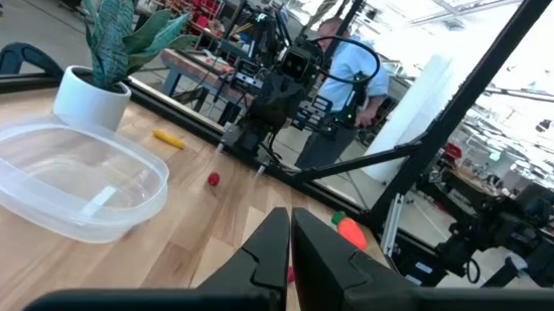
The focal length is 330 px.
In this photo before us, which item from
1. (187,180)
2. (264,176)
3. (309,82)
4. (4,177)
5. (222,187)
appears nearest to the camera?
(4,177)

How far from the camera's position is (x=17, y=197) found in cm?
27.2

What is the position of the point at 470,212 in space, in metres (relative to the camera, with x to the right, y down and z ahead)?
(0.522, 0.156, 0.887)

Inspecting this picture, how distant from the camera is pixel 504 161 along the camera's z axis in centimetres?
372.6

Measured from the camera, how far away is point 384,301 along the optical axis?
4.6 cm

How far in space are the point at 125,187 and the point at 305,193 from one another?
1.476 ft

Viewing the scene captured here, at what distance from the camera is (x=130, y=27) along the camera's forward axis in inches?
19.59

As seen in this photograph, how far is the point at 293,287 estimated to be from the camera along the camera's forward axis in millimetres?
415

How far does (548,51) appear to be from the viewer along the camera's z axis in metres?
3.62

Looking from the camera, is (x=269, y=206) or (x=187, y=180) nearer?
(x=187, y=180)

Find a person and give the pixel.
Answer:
(353,69)

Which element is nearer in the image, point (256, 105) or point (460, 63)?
point (256, 105)

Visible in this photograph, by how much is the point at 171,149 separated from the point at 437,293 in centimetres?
60.9

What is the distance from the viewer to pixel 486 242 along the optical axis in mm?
808

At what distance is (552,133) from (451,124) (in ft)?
12.22

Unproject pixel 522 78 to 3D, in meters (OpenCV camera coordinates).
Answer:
(2.825, -0.892, 3.865)

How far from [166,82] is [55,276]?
170.4 cm

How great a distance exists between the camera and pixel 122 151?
458 millimetres
